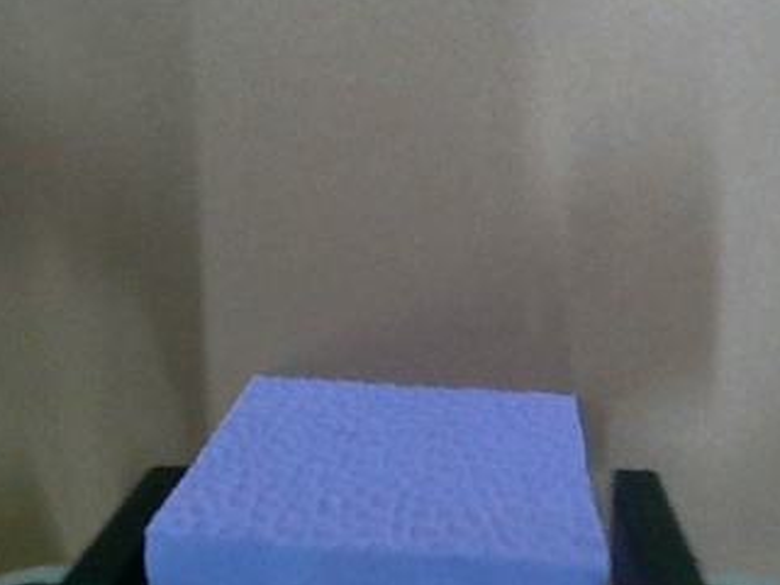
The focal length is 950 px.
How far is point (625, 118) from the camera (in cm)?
16.7
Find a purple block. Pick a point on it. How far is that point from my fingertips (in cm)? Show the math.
Where the fingertips would meet: at (401, 543), depth ≈ 16.4 cm
Purple block: at (374, 559), depth ≈ 11.8 cm
Ahead = object depth − fingertip depth = 11.8 − 16.4 = -4.6 cm
Right of the fingertips ≈ -0.1 cm
Down from the fingertips ≈ -1.6 cm
Total distance = √(ahead² + right² + down²) = √((-4.6)² + (-0.1)² + (-1.6)²) = 4.9 cm
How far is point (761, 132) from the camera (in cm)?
16.7
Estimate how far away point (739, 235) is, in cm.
17.0
